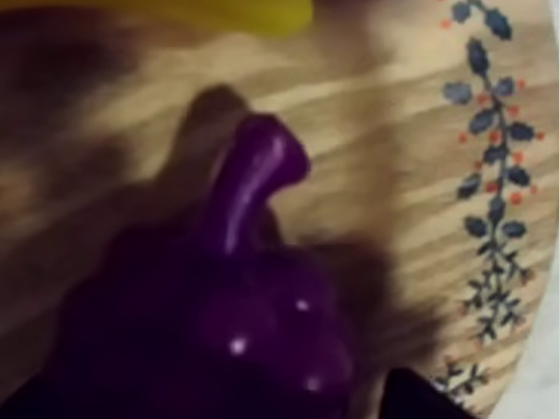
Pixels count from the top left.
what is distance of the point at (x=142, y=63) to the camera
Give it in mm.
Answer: 128 millimeters
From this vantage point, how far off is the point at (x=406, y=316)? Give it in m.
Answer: 0.153 meters
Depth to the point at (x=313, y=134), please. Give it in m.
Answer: 0.138 meters
